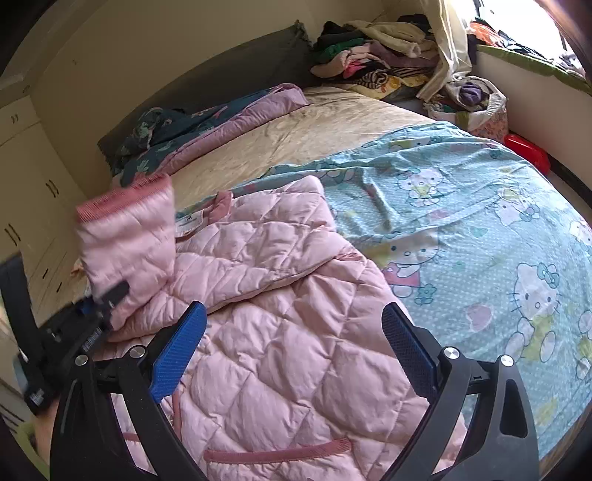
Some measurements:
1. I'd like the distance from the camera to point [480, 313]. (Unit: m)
The depth of point [480, 313] is 0.164 metres.
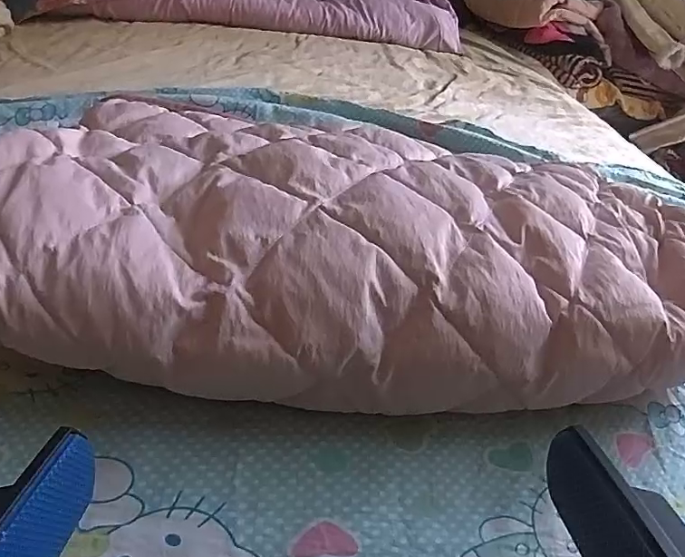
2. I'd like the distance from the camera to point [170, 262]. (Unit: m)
The depth of point [170, 262] is 0.257 metres.
